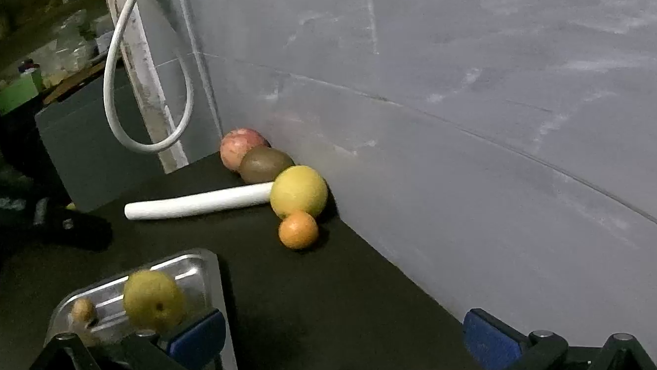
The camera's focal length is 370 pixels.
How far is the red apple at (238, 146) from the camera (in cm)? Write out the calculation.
Actual size ≈ 5.9 cm
Opposite edges: (222, 161), (256, 131)
Size in the image = √((256 − 222)² + (161 − 131)²) = 45 px
Distance = focal length × actual size ÷ size in the image = 370 × 5.9 ÷ 45 = 48.5 cm
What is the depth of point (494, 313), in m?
0.224
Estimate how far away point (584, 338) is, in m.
0.162
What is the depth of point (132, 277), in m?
0.263
